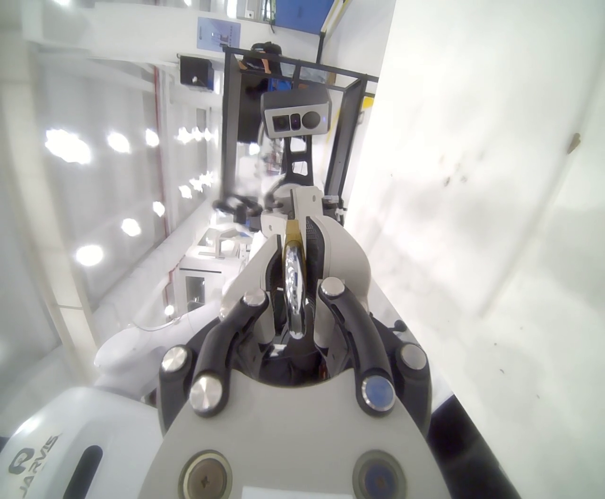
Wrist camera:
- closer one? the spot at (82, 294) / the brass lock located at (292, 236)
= brass lock located at (292, 236)
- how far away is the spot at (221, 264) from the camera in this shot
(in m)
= 5.66
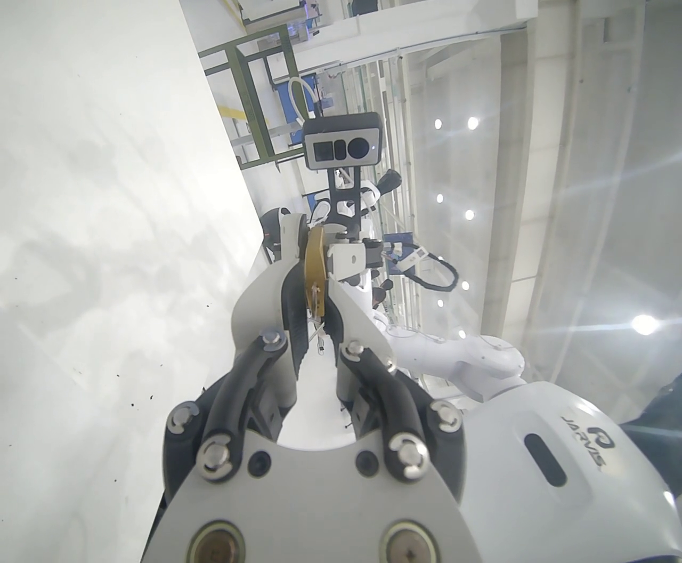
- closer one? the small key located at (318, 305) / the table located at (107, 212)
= small key
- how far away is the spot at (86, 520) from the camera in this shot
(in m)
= 0.15
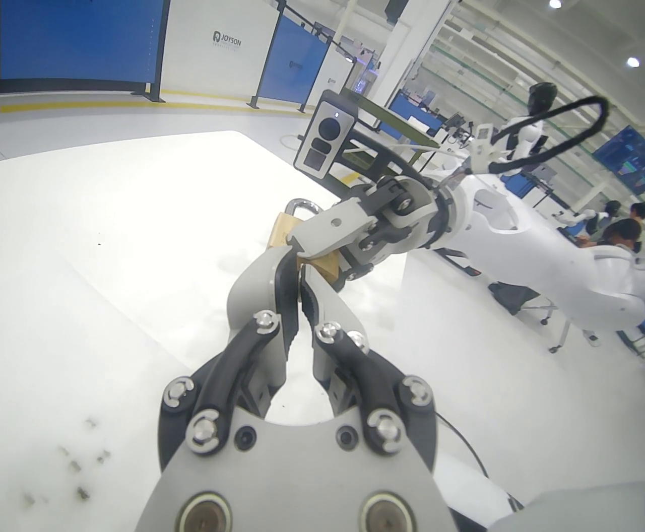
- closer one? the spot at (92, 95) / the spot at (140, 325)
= spot at (140, 325)
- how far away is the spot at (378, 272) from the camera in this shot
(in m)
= 0.50
